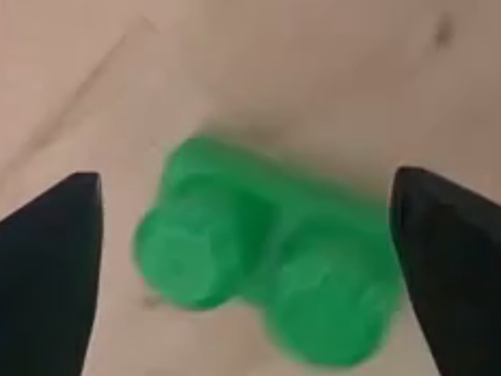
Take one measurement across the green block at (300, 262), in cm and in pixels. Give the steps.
True span ≈ 5.7 cm
Opposite edges: (157, 200), (398, 306)
Span in pixels = √((398 − 157)² + (306 − 200)²) = 263 px
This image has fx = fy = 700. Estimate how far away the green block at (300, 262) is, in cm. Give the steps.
Distance = focal length × true span ÷ span in pixels = 700 × 5.7 ÷ 263 = 15.2 cm
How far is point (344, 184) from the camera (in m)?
0.175
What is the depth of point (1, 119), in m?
0.209
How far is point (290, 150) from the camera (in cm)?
17.9
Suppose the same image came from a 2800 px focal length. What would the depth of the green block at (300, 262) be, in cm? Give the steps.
Distance = focal length × true span ÷ span in pixels = 2800 × 5.7 ÷ 263 = 60.7 cm
